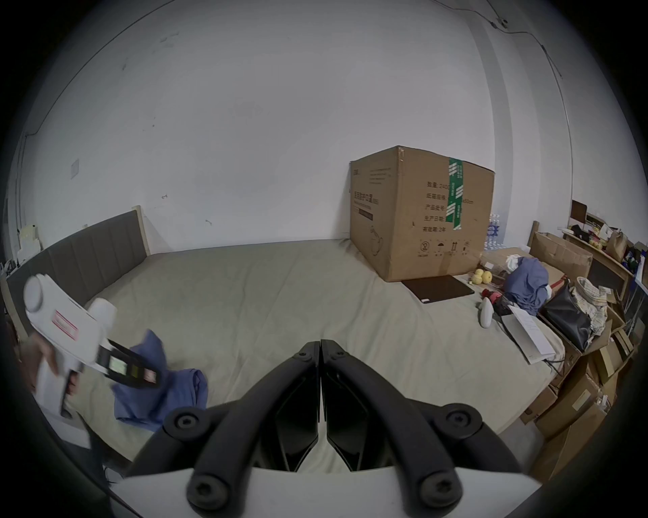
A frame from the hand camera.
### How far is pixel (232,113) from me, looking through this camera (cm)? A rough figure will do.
85 cm

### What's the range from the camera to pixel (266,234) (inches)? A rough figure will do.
46 in

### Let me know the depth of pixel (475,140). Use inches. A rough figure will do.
42 in

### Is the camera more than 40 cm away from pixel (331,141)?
yes

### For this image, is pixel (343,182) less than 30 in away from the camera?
no

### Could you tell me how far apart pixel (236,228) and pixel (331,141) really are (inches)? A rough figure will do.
32 in

